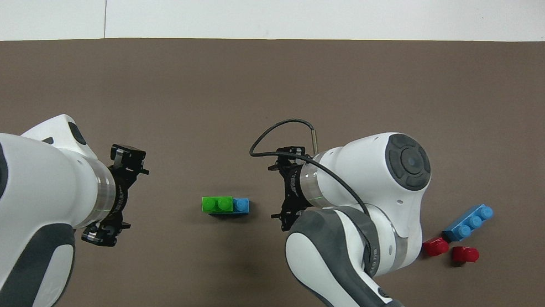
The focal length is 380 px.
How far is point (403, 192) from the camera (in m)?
0.431
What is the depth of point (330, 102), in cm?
88.4
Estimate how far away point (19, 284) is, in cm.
31.9
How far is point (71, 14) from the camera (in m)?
0.915
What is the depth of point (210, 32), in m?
0.901
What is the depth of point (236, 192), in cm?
85.6
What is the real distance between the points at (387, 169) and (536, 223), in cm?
64.1
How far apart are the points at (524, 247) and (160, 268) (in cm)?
81.3
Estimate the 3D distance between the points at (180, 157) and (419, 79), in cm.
58.8
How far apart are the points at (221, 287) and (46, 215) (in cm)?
55.1
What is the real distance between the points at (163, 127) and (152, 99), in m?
0.073
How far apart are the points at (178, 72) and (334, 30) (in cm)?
38.5
